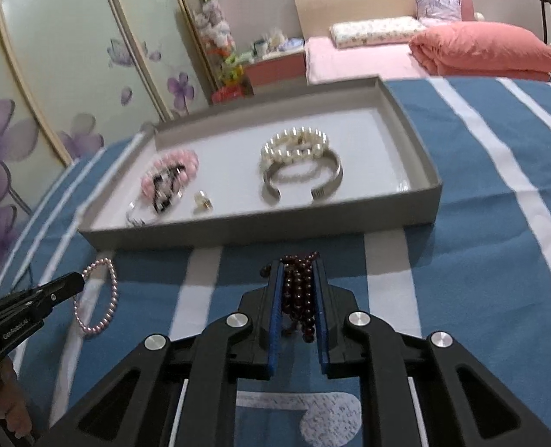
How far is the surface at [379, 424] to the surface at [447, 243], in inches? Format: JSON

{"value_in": 5.7}

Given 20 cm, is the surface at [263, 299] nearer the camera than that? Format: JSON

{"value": true}

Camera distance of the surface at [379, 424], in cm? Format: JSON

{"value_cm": 4.0}

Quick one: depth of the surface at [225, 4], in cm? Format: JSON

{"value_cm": 159.7}

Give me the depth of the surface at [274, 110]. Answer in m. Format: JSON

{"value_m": 0.313}

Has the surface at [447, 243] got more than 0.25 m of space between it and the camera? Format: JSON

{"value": false}

